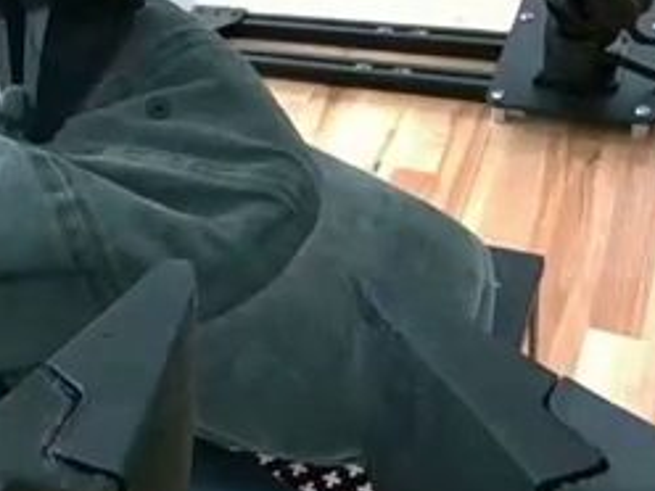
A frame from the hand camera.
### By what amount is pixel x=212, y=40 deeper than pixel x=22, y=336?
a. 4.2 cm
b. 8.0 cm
b

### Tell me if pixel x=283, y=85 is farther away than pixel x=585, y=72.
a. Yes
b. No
a

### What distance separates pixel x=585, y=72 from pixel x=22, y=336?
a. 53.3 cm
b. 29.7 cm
a

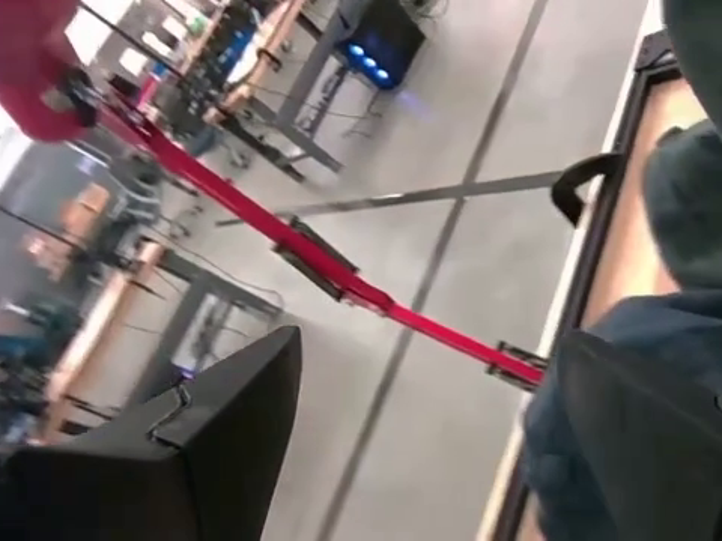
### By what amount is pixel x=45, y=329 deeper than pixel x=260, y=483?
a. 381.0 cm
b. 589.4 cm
a

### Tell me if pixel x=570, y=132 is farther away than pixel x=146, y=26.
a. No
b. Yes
a

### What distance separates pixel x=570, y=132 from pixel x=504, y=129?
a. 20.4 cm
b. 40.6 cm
b

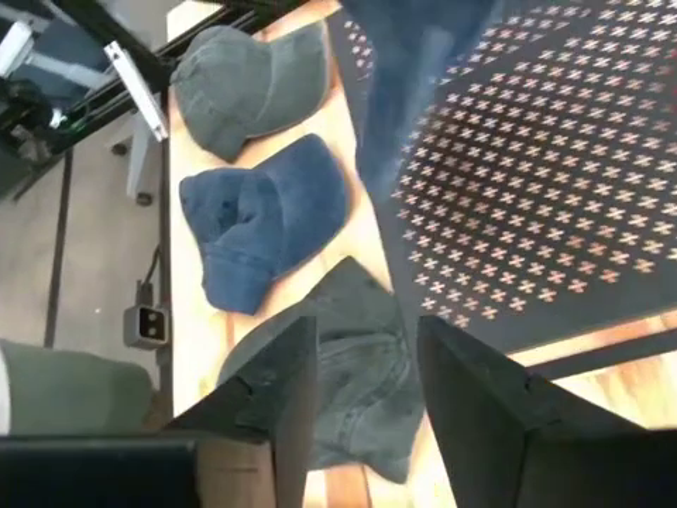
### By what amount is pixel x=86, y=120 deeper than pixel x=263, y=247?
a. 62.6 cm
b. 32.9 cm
b

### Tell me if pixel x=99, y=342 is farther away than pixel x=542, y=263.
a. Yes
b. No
a

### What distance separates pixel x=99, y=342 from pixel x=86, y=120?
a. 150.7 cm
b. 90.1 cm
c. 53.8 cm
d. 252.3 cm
a

